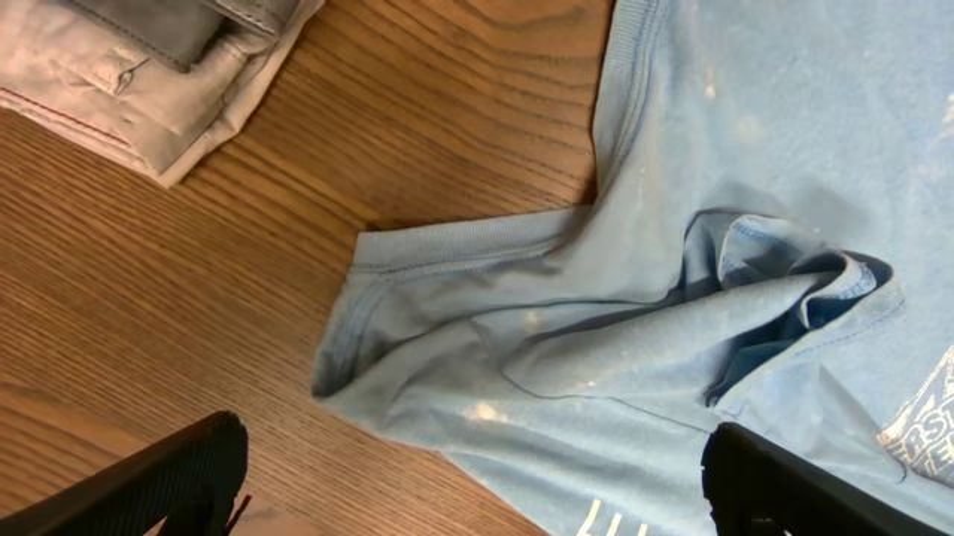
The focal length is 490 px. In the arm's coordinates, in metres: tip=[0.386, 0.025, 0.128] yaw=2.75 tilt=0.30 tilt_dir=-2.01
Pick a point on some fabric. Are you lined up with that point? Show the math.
Fabric: at (552, 341)
Going straight down, the gripper lands at: (471, 298)
Offset right in the image ≈ 0.037 m
Offset up in the image ≈ -0.018 m
Image right, in the arm's axes = (cos(yaw), sin(yaw)) = (cos(2.75), sin(2.75)) = (-0.924, 0.382)
Image up, in the arm's axes = (-sin(yaw), cos(yaw)) = (-0.382, -0.924)
Move = offset right × image right + offset up × image up = 0.037 × (-0.924, 0.382) + (-0.018) × (-0.382, -0.924) = (-0.027, 0.031) m
New position = tip + move = (0.386, 0.025) + (-0.027, 0.031) = (0.359, 0.056) m
Distance to move = √((-0.027)² + 0.031²) = 0.041 m
Lined up (within 0.02 m)? 0.041 ≥ 0.02, so no
